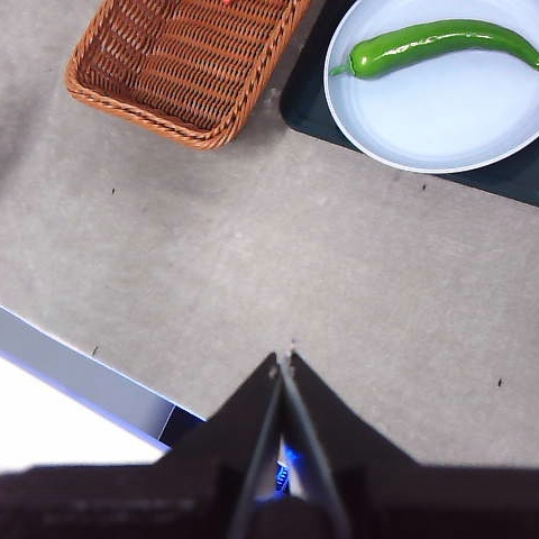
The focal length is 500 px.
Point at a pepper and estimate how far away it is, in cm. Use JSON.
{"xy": [442, 43], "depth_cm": 41.9}
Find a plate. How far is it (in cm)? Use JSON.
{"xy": [455, 111], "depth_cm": 42.5}
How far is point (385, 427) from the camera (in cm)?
38.8
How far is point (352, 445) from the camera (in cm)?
8.4
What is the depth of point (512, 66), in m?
0.419
